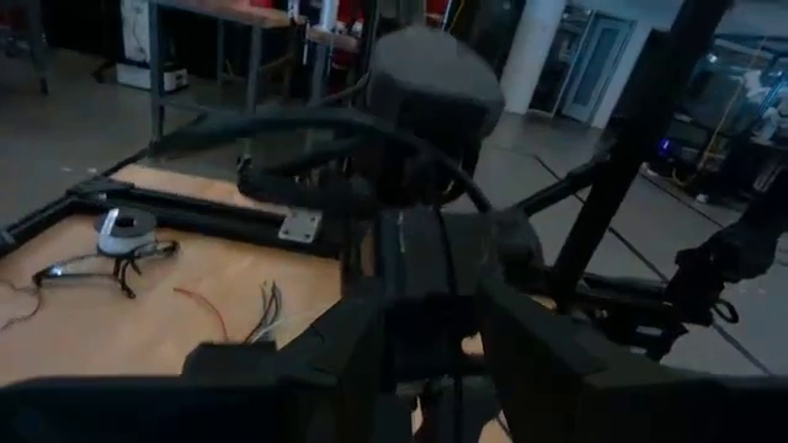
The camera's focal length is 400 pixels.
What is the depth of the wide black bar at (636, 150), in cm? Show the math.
True size: about 4.5 cm
Edges: (617, 141), (648, 157)
Size in the image = sqrt((648 - 617)^2 + (157 - 141)^2) = 35 px
Depth = focal length * true size / size in the image = 400 * 4.5 / 35 = 51.4 cm
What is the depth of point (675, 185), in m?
4.595
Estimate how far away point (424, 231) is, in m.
0.153
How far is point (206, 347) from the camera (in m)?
0.144
